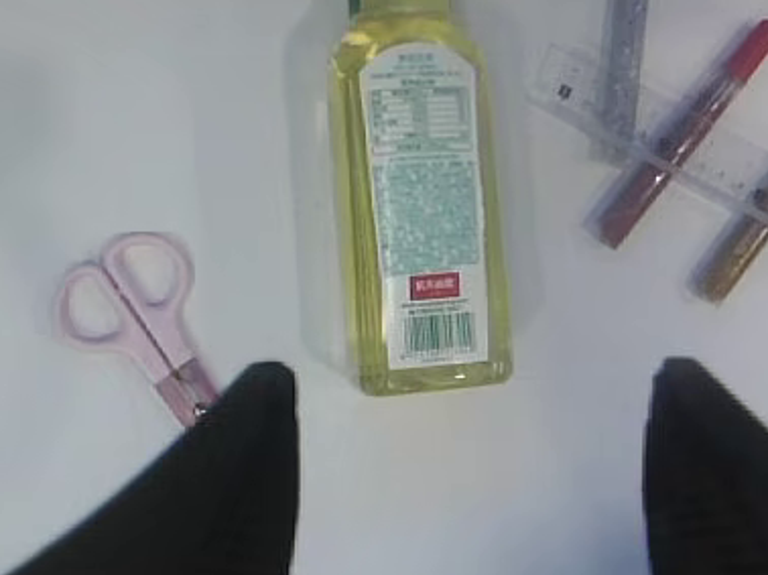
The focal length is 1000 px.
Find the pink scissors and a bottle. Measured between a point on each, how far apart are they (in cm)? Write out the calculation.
Pink scissors: pixel (151, 336), depth ~ 39.4 cm
Bottle: pixel (425, 285), depth ~ 35.9 cm
Offset across the image ~ 11.1 cm
Depth offset = 39.4 - 35.9 = 3.5 cm
Straight-line distance = sqrt(offset across the image**2 + depth offset**2) = sqrt(11.1**2 + 3.5**2) = 11.6 cm
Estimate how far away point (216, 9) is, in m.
0.417
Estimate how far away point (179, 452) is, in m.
0.095
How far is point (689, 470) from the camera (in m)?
0.101
